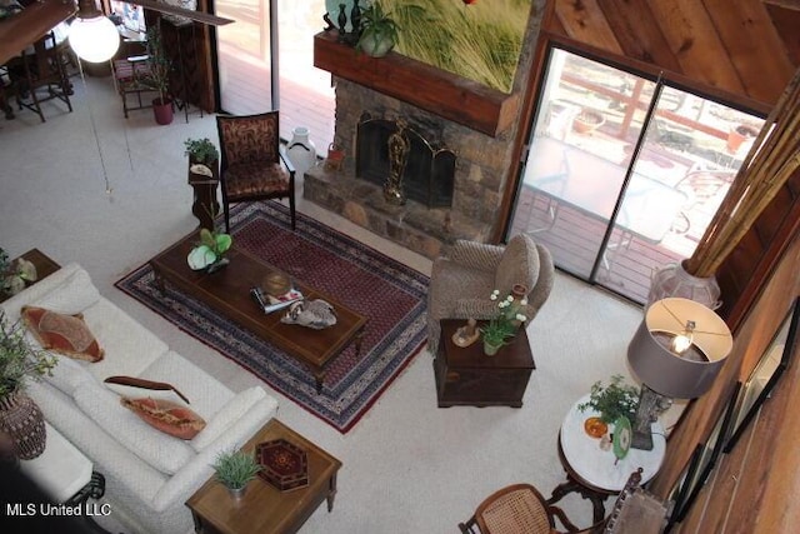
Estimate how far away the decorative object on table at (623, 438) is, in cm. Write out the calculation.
Edge pixels: (622, 415), (620, 460)
Actual size: about 28.2 cm
Size in the image = sqrt((622 - 620)^2 + (460 - 415)^2) = 45 px
Focal length: about 680 px
Distance = focal length * actual size / size in the image = 680 * 28.2 / 45 = 426.1 cm
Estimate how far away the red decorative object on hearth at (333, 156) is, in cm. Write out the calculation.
Edge pixels: (338, 144), (331, 170)
Actual size: about 28.8 cm
Size in the image = sqrt((338 - 331)^2 + (170 - 144)^2) = 27 px
Distance = focal length * actual size / size in the image = 680 * 28.8 / 27 = 725.3 cm
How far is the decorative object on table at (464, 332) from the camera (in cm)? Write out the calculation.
Edge pixels: (453, 344), (477, 321)
Actual size: about 25.3 cm
Size in the image = sqrt((477 - 453)^2 + (344 - 321)^2) = 33 px
Distance = focal length * actual size / size in the image = 680 * 25.3 / 33 = 521.3 cm
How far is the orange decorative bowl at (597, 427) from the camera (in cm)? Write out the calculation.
Edge pixels: (584, 427), (608, 427)
Actual size: about 16.2 cm
Size in the image = 608 - 584 = 24 px
Distance = focal length * actual size / size in the image = 680 * 16.2 / 24 = 459.0 cm
